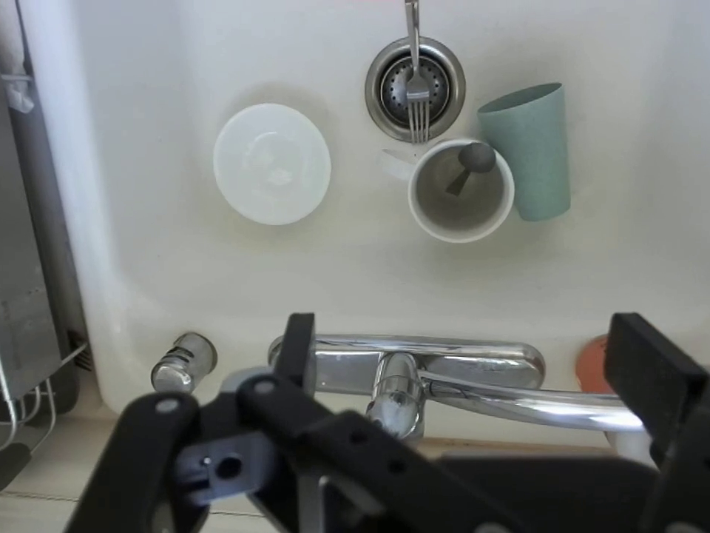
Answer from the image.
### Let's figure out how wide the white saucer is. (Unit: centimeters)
About 13.5 centimetres

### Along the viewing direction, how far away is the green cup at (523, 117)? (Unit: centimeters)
About 53.6 centimetres

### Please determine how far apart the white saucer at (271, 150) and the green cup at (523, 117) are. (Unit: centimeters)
About 28.4 centimetres

